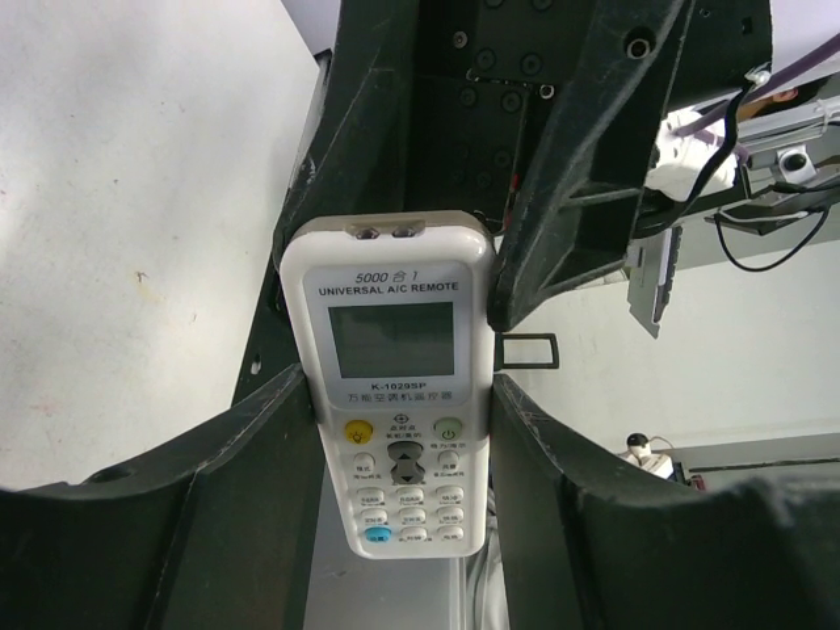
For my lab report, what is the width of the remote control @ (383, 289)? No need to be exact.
It measures about 5 cm.

